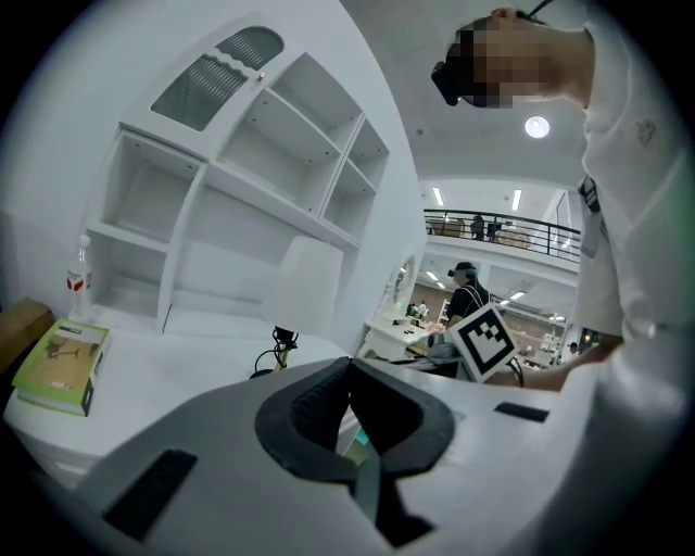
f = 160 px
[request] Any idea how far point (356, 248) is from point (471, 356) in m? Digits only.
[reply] 0.76
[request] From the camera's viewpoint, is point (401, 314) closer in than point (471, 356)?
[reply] no
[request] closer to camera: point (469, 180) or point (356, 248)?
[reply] point (356, 248)
